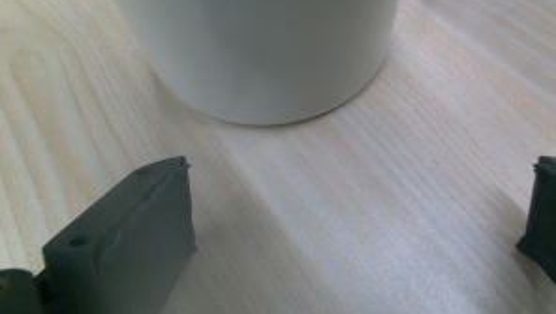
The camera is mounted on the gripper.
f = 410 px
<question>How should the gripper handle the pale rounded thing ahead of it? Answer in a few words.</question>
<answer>Close gently around its sides.</answer>
<question>How long would a straight line from the spot at (x=314, y=181) to the tumbler at (x=252, y=14) be? Reply in plain English.</question>
<answer>It comes to 4.7 cm.</answer>
<question>If I'm looking through this camera, how far away is the spot at (x=314, y=181)? Reply in plain English.</question>
<answer>Its depth is about 11.0 cm.</answer>
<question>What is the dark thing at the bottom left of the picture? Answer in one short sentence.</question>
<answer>It is one of the gripper's black fingers.</answer>
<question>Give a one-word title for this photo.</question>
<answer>Reaching</answer>
